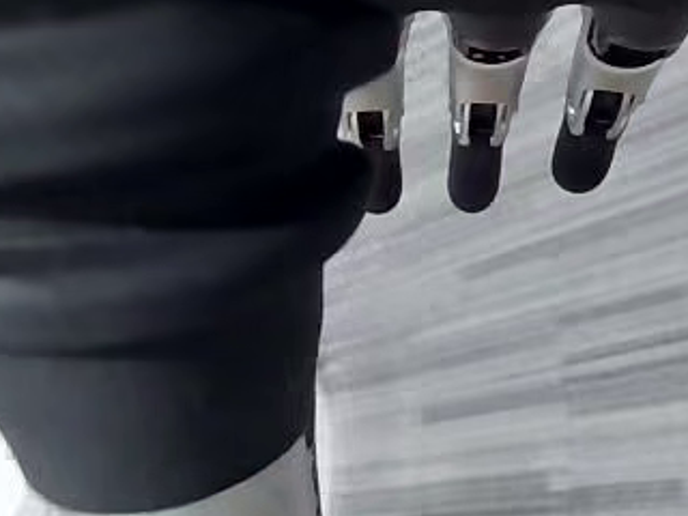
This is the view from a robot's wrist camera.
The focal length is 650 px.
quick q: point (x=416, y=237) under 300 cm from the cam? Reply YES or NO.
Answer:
YES
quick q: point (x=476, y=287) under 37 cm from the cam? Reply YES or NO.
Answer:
NO
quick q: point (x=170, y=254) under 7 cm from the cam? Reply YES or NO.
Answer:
YES
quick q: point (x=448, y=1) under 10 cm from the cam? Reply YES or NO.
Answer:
YES
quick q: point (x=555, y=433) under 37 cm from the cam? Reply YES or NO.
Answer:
NO
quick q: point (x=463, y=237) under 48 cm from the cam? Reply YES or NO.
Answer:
NO
